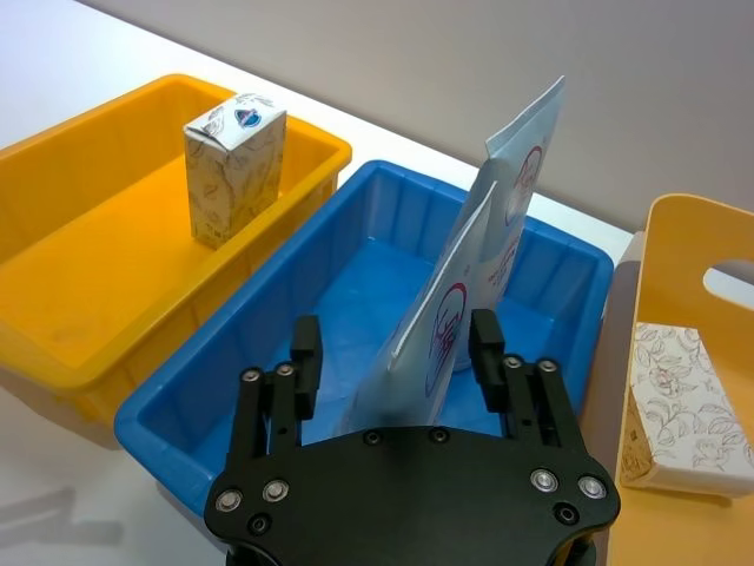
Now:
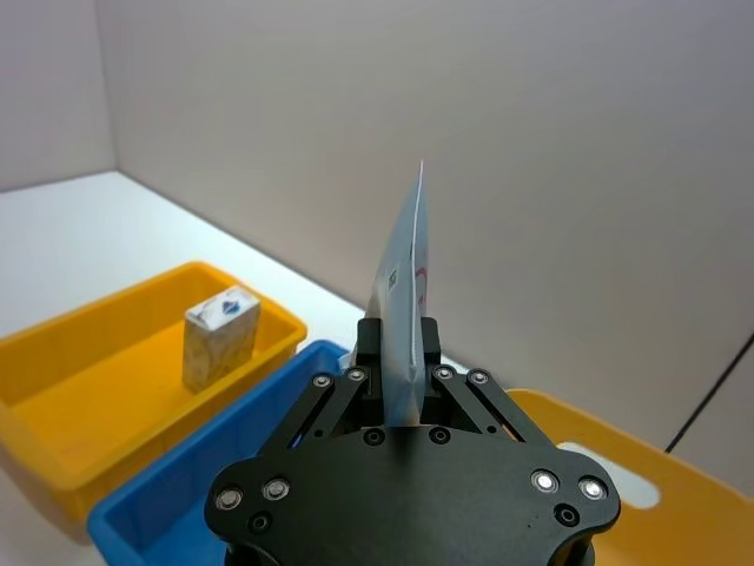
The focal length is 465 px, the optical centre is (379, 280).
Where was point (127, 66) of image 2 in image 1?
out of view
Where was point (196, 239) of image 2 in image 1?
[163, 60]
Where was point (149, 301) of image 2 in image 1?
[121, 132]
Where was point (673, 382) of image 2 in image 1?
out of view
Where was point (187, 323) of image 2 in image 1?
[191, 144]
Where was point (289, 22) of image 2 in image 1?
out of view
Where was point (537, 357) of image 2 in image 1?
[642, 169]
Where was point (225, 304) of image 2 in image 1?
[239, 114]
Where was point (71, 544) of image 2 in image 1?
[97, 448]
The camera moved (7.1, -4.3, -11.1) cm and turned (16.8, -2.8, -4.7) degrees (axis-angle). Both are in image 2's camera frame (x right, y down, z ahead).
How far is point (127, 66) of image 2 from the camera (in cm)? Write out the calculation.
Match in image 1: out of view, so can't triangulate
Depth: about 70.3 cm
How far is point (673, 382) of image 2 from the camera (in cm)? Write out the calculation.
Match in image 1: out of view, so can't triangulate
Depth: about 41.7 cm
